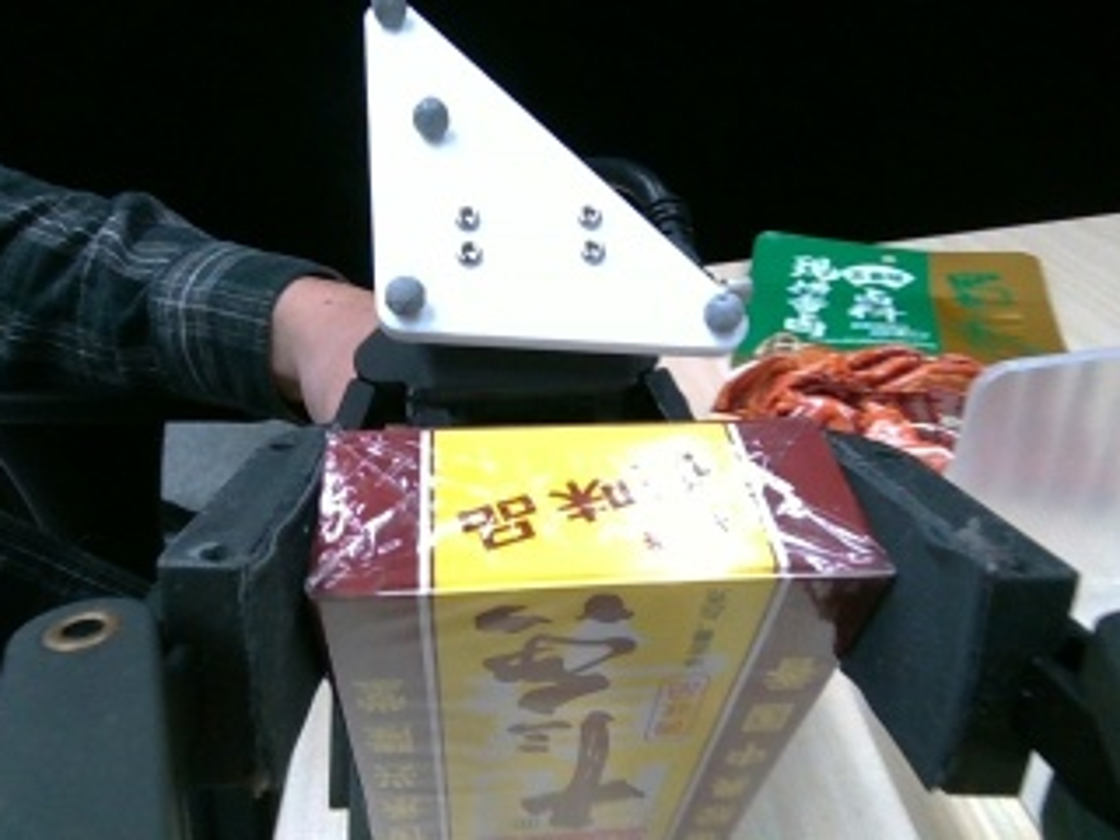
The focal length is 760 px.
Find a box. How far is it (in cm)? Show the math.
Location: (596, 586)
Endpoints: (328, 638), (856, 627)
Size in pixels = √((856 - 328)² + (638 - 627)²) = 528 px
True size ≈ 5.8 cm
Depth = focal length · true size / size in pixels = 760 · 5.8 / 528 = 8.3 cm
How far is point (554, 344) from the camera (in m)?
0.14
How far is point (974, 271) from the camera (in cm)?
45.3
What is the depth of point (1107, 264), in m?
0.45
